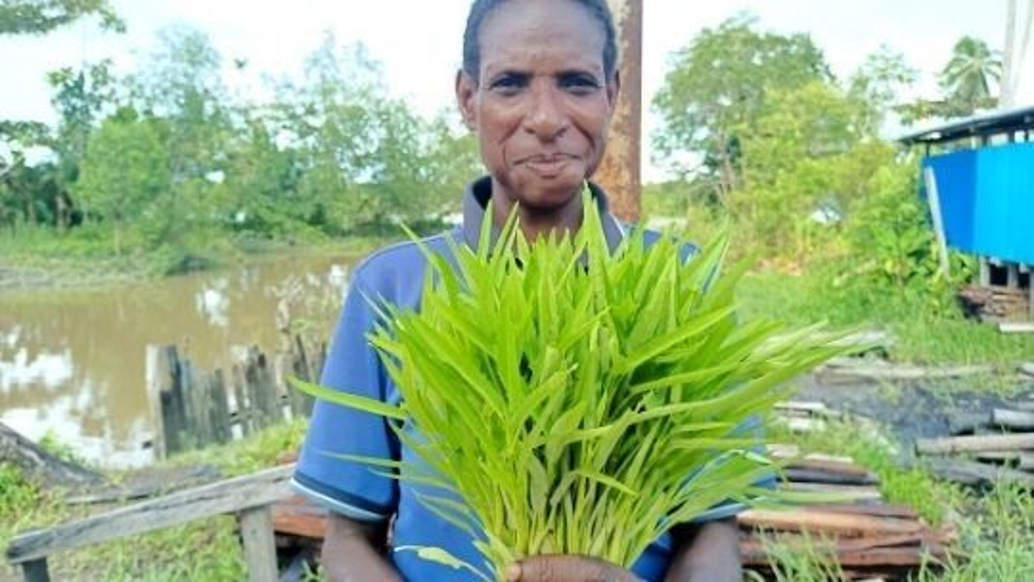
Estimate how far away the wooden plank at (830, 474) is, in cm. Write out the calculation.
Opposite edges: (782, 473), (874, 477)
Physical size: about 37.5 cm
Apparent size = sqrt((874 - 782)^2 + (477 - 473)^2) = 92 px
Focal length: about 1060 px
Depth = focal length * physical size / apparent size = 1060 * 37.5 / 92 = 432.1 cm
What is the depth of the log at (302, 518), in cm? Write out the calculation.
Opposite edges: (272, 517), (325, 517)
Physical size: about 19.0 cm
Apparent size = 325 - 272 = 53 px
Depth = focal length * physical size / apparent size = 1060 * 19.0 / 53 = 380.0 cm
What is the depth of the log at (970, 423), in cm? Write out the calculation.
Opposite edges: (949, 424), (992, 423)
Physical size: about 25.7 cm
Apparent size = sqrt((992 - 949)^2 + (424 - 423)^2) = 43 px
Depth = focal length * physical size / apparent size = 1060 * 25.7 / 43 = 633.5 cm
